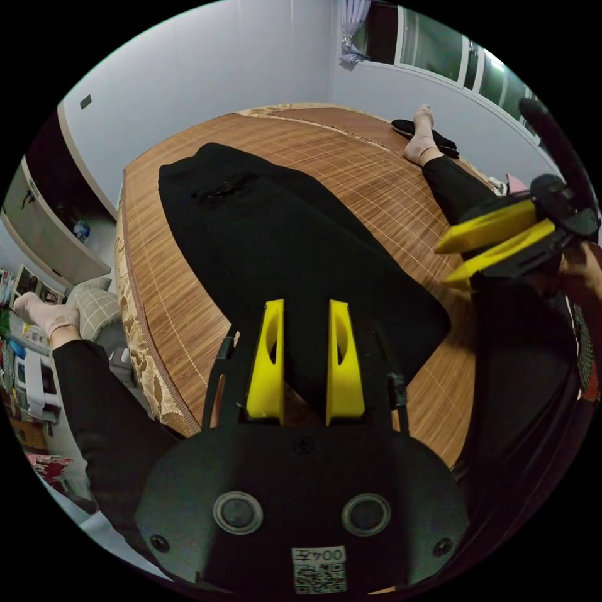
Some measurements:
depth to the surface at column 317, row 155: 0.464m
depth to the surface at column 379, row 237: 0.317m
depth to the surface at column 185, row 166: 0.379m
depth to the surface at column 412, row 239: 0.323m
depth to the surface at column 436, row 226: 0.351m
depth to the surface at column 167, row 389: 0.195m
